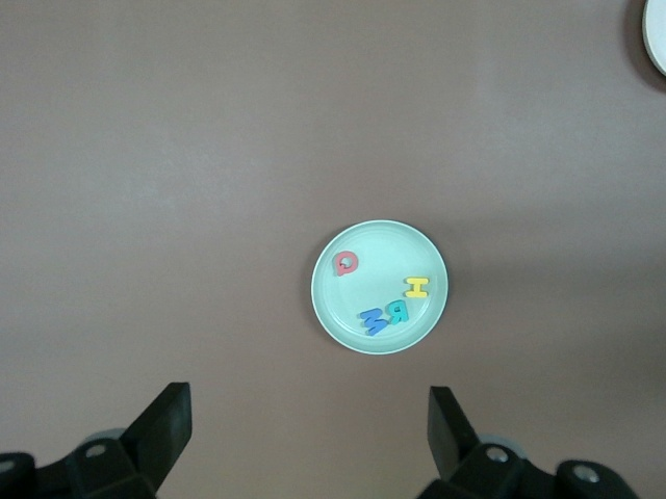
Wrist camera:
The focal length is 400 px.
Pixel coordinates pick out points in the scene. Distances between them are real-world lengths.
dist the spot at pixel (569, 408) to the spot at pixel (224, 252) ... 60.5 cm
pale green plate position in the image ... (329, 303)
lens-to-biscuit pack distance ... not in view
